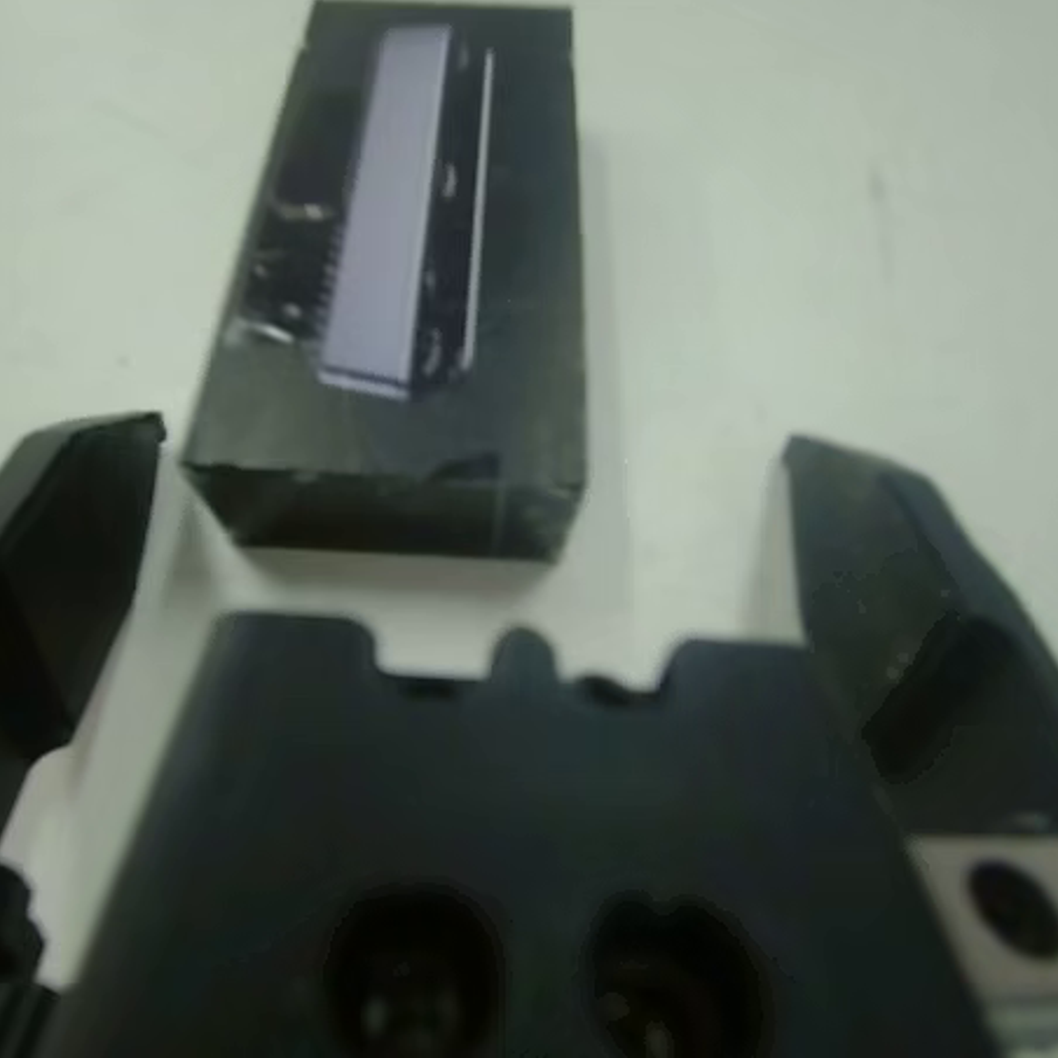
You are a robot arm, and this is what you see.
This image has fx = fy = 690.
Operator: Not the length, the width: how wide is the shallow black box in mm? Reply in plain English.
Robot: I'd say 53 millimetres.
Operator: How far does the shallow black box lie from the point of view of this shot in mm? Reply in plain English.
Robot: It's about 94 millimetres away.
